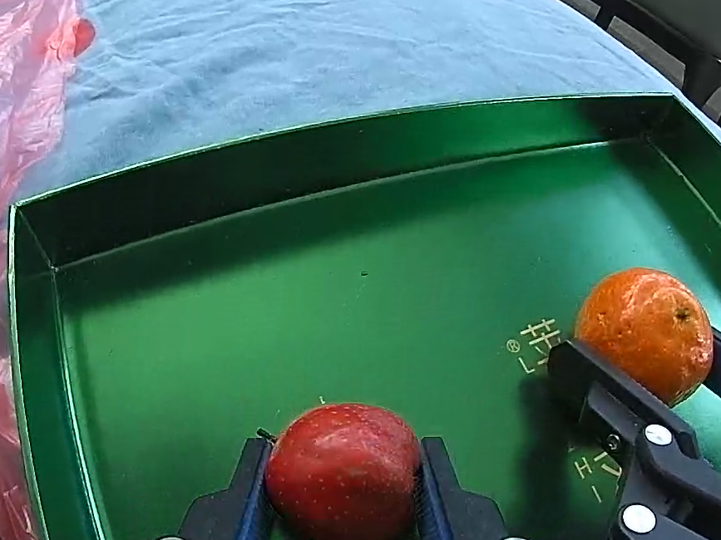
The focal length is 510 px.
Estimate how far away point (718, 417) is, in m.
0.149
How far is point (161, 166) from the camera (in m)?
0.142
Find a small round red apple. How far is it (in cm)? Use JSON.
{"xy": [343, 468], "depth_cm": 9.8}
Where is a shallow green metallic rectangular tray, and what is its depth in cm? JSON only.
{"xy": [407, 262], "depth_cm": 16.7}
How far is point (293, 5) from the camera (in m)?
0.257
